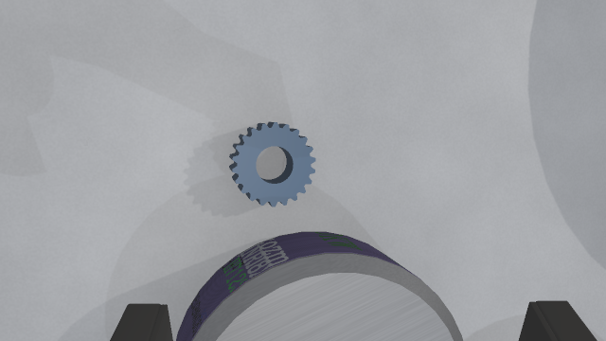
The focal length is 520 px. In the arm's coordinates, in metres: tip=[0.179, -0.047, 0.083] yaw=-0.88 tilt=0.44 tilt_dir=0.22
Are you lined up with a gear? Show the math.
Gear: pixel (291, 172)
Spot straight below the gripper: (309, 283)
Offset right in the image ≈ 0.000 m
Offset up in the image ≈ 0.026 m
Image right, in the arm's axes = (cos(yaw), sin(yaw)) = (cos(-0.88), sin(-0.88)) = (0.637, -0.771)
Image up, in the arm's axes = (-sin(yaw), cos(yaw)) = (0.771, 0.637)
Move = offset right × image right + offset up × image up = 0.000 × (0.637, -0.771) + 0.026 × (0.771, 0.637) = (0.020, 0.017) m
Goal = tip + move = (0.179, -0.047) + (0.020, 0.017) = (0.199, -0.030) m
Length of the move = √(0.020² + 0.017²) = 0.026 m
Lined up (within 0.02 m)? 0.026 ≥ 0.02, so no
